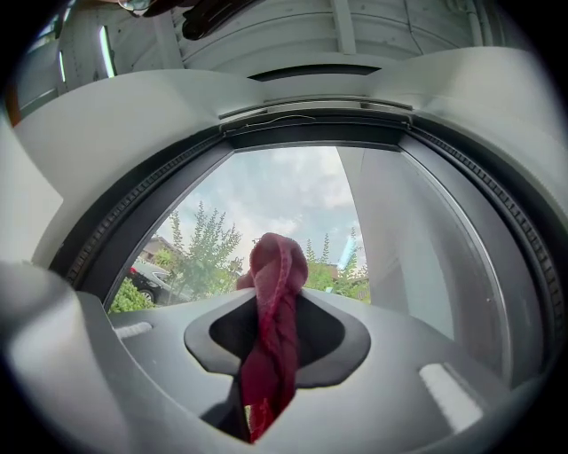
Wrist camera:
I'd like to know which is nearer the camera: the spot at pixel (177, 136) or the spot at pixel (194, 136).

spot at pixel (177, 136)

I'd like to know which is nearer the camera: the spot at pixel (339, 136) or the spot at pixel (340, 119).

spot at pixel (340, 119)

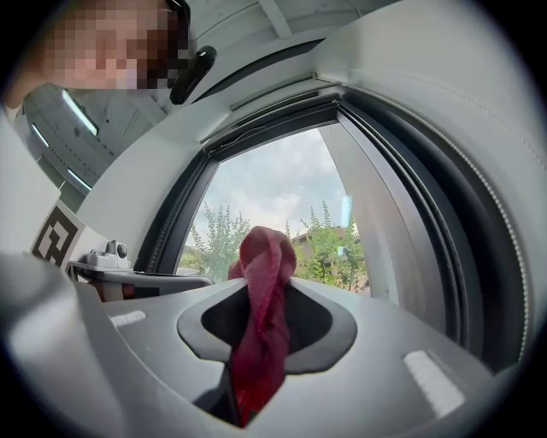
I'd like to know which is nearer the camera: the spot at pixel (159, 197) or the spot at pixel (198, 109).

spot at pixel (159, 197)

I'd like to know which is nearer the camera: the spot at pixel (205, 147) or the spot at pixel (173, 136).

spot at pixel (173, 136)

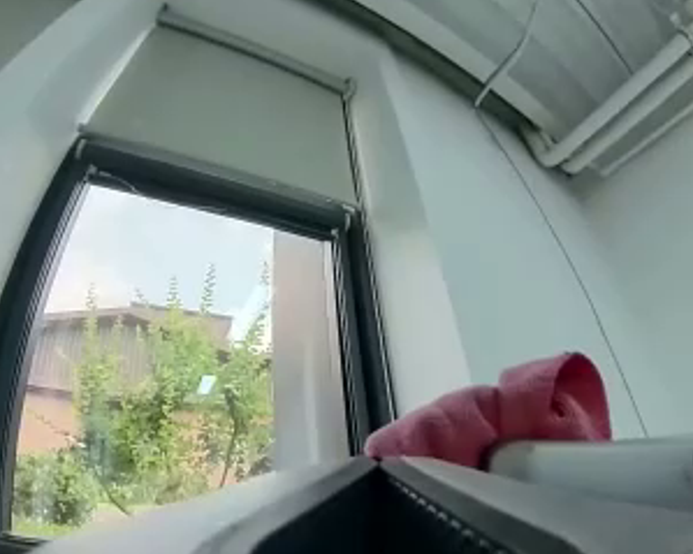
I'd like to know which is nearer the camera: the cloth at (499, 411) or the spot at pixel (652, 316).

cloth at (499, 411)

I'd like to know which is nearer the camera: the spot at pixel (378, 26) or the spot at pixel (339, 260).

spot at pixel (339, 260)

